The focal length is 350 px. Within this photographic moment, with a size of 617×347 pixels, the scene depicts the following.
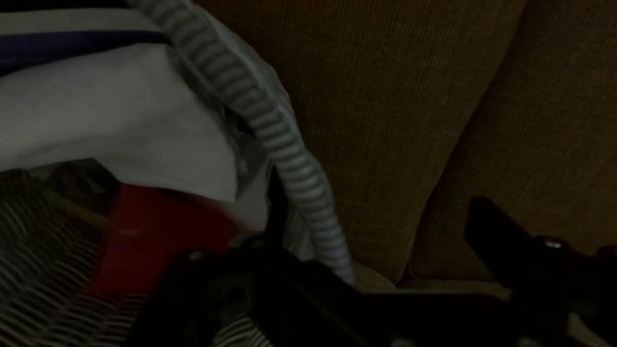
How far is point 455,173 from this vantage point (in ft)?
1.272

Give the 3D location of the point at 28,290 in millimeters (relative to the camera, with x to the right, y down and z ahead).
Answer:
(-201, 82, 253)

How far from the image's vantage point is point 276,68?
341 millimetres

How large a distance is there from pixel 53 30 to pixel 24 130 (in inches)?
2.17

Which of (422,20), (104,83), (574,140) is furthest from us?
(574,140)

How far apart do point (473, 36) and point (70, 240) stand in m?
0.388

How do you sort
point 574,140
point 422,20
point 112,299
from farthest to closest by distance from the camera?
point 574,140
point 422,20
point 112,299

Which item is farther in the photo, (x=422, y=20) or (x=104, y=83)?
(x=422, y=20)

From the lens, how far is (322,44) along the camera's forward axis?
33.0 cm

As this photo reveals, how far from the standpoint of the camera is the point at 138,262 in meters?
0.249

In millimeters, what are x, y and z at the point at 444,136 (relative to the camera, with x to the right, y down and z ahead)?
(136, -40, 360)

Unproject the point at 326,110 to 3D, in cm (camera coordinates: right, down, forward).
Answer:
(1.6, -6.5, 35.1)

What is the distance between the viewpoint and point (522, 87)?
0.344 m

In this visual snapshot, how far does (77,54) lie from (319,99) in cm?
21.1

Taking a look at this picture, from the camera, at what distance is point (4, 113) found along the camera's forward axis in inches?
7.12

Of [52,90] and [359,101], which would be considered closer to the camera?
[52,90]

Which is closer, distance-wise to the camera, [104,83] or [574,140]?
[104,83]

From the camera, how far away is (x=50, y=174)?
0.279 m

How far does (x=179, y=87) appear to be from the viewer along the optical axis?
0.610 ft

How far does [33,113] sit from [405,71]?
284 mm

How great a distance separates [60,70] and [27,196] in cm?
14.9

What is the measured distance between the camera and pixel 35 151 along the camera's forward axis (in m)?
0.196

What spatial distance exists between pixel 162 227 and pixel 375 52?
237 mm
